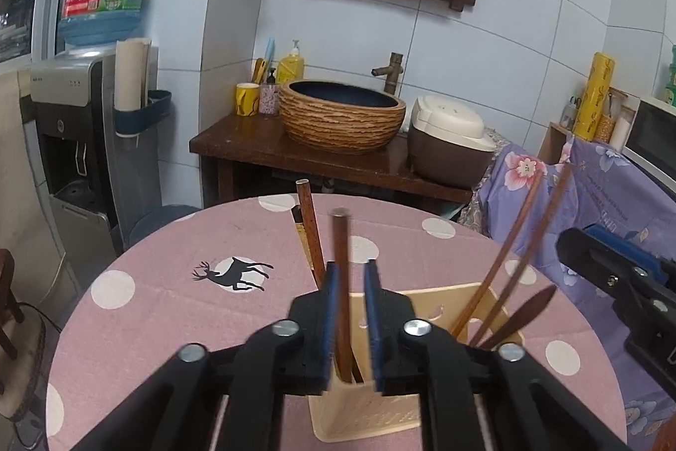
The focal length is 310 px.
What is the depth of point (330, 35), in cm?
103.2
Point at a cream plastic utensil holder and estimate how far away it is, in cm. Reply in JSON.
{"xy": [351, 411], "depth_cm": 16.9}
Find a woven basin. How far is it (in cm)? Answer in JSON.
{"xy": [326, 115], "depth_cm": 74.5}
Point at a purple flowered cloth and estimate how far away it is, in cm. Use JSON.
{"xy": [608, 191], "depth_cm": 73.2}
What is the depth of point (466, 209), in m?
0.81
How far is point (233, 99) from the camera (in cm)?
99.7
